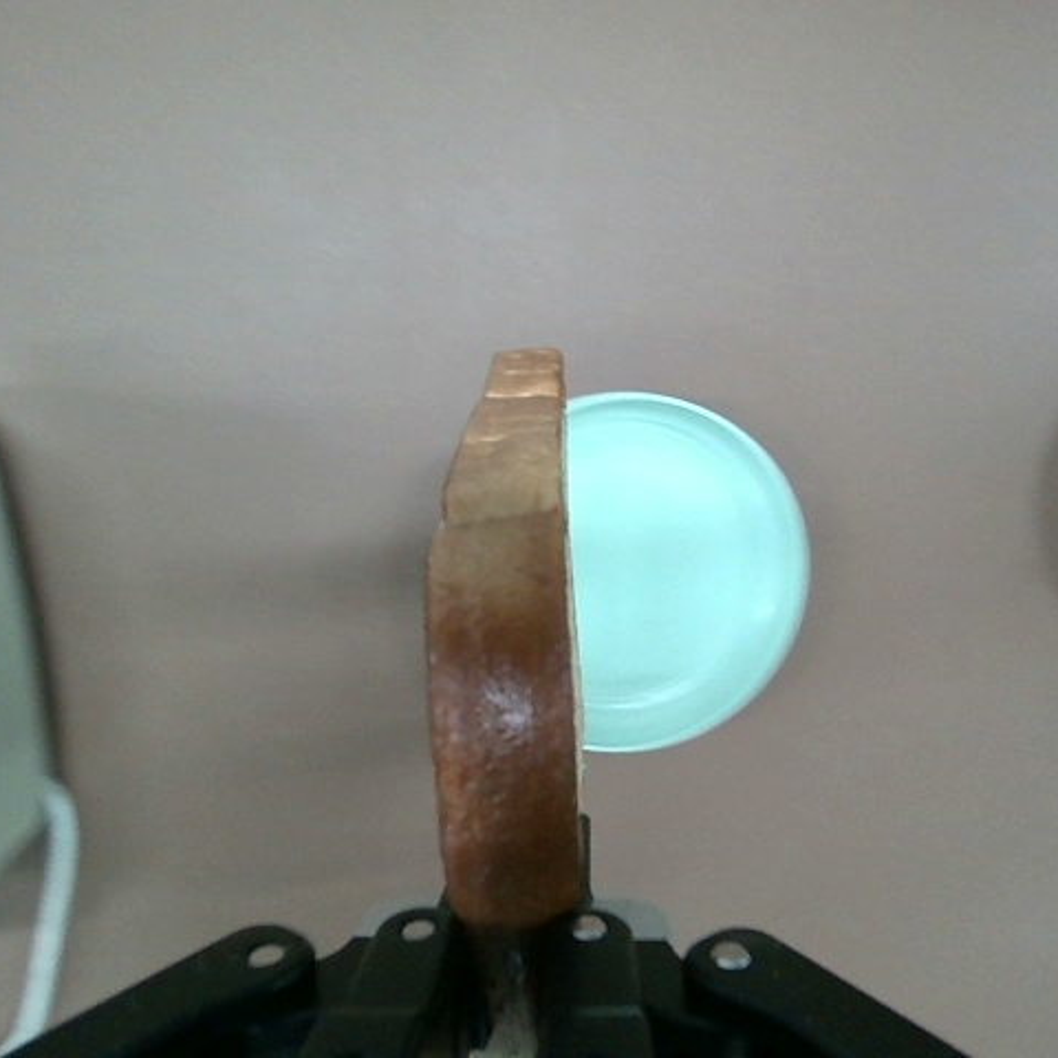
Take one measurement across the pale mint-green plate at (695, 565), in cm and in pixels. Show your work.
Physical span ~ 19.3 cm
Opposite edges: (683, 400), (699, 735)
Span in pixels = sqrt((699 - 683)**2 + (735 - 400)**2) = 335 px
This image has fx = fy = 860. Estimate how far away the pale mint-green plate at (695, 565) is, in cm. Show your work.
Depth = focal length * physical span / span in pixels = 860 * 19.3 / 335 = 49.5 cm
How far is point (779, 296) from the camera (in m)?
0.471
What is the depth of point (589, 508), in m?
0.472
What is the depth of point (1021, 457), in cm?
50.5
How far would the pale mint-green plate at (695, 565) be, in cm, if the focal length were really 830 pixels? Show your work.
Depth = focal length * physical span / span in pixels = 830 * 19.3 / 335 = 47.8 cm
